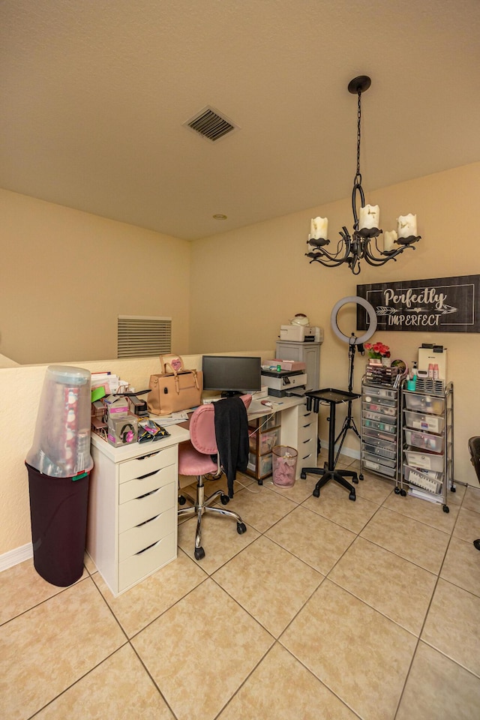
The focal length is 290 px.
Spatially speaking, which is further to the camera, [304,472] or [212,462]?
[304,472]

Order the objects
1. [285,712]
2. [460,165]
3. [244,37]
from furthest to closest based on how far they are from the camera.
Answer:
1. [460,165]
2. [244,37]
3. [285,712]

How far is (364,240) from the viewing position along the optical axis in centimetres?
171

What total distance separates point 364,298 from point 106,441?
9.03 ft

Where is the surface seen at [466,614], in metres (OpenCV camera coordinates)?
(1.18, 1.33, 1.52)

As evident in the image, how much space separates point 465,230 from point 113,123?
9.72 ft

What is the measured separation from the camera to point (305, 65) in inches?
62.5

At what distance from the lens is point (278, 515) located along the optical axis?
2.31m

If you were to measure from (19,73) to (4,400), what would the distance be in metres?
1.88

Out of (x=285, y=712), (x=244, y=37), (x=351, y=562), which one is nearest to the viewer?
(x=285, y=712)

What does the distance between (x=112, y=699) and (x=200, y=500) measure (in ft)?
3.35

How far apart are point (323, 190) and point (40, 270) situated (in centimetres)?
329

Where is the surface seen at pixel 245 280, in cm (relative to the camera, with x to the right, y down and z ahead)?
(8, -115, 420)

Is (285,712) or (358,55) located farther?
(358,55)

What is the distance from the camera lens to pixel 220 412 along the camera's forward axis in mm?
1872

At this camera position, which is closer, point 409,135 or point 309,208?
point 409,135

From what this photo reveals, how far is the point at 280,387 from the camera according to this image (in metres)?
2.83

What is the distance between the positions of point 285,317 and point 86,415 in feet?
9.01

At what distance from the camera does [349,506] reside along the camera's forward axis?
2.44 meters

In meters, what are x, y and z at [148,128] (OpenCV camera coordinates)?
(-0.65, -1.66, 2.10)

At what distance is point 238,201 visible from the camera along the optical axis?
332 centimetres

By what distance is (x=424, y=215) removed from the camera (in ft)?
8.99

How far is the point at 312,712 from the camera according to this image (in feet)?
3.71
